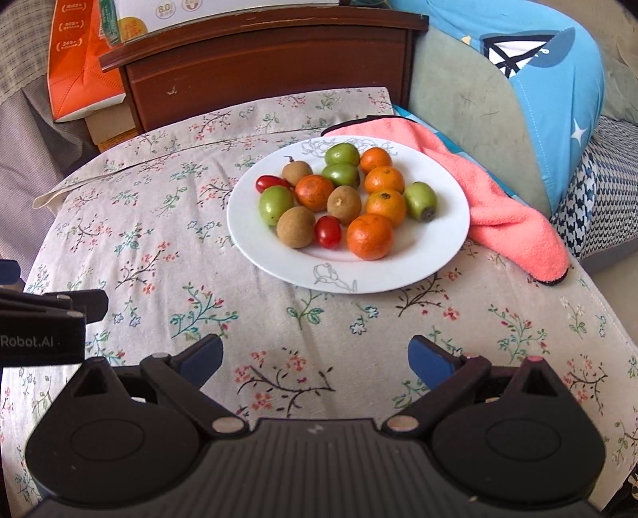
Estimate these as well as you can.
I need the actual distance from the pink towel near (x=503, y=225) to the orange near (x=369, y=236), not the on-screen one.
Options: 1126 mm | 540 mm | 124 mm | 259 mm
124 mm
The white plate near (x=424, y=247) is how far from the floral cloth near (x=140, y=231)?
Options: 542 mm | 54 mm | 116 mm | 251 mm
251 mm
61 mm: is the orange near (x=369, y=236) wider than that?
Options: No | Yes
No
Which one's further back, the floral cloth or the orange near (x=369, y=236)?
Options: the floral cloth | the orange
the floral cloth
